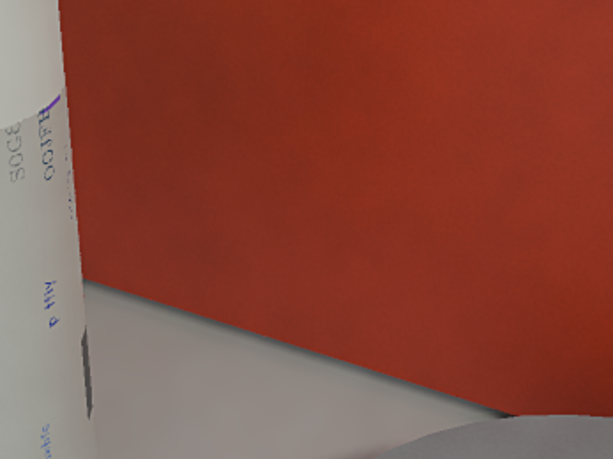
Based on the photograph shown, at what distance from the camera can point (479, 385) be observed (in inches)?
12.59

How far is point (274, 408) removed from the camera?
0.327m

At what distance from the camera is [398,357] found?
330 mm

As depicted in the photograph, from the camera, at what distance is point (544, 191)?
289 mm

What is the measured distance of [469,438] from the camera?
274mm

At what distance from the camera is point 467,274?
0.309 m

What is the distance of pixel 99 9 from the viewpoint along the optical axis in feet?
1.108

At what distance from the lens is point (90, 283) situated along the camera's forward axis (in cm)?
38.3
